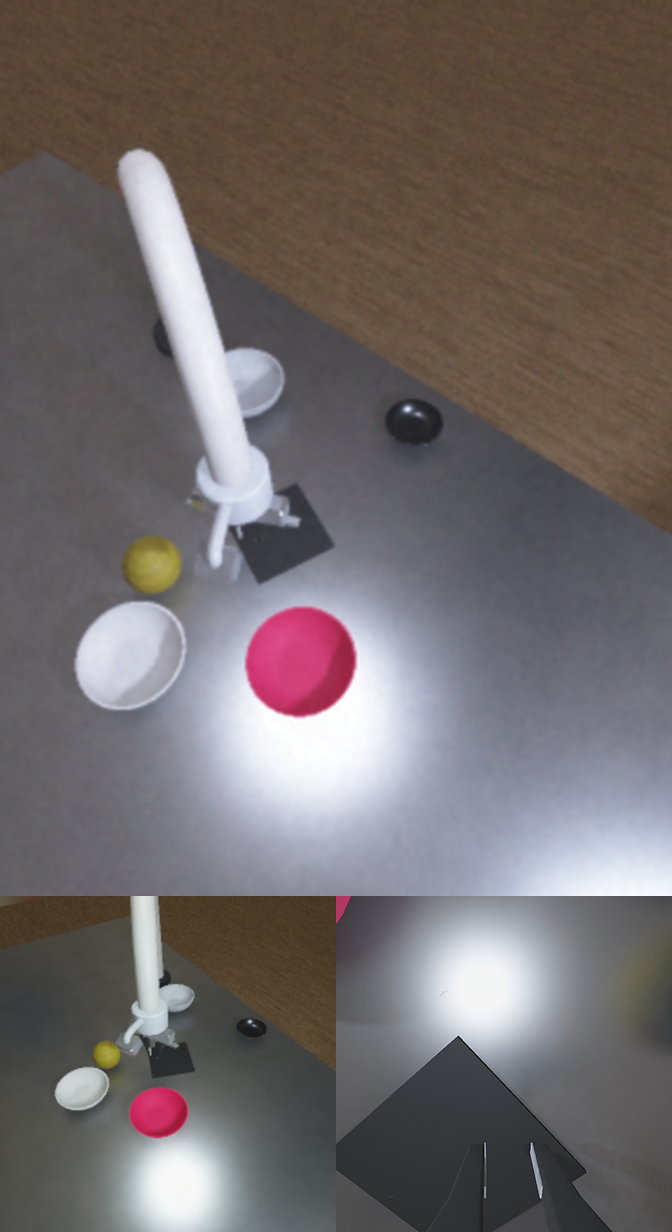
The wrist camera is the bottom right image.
Tell me how much more distant point 525,1220 is than the tile at 438,1138.
~2.8 cm.

Tell me how much more distant point 373,1172 is than point 541,923.
~3.7 cm.

Tell me how much more distant point 514,1155 is than point 550,978.
~2.9 cm.

Camera distance of point 508,1104?
~14.0 cm.

Measure point 508,1104 to the tile at 438,1138, straight line.
~4.2 cm.

